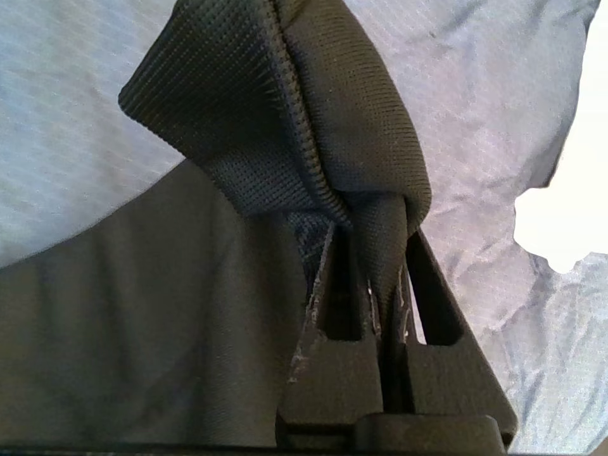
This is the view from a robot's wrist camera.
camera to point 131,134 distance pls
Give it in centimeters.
approx. 23.3 centimeters
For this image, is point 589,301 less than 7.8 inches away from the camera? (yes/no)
no
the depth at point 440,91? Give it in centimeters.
approx. 31.7 centimeters
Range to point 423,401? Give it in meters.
approx. 0.069 meters
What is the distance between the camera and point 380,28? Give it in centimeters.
approx. 29.2 centimeters
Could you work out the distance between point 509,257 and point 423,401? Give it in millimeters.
approx. 344 millimeters
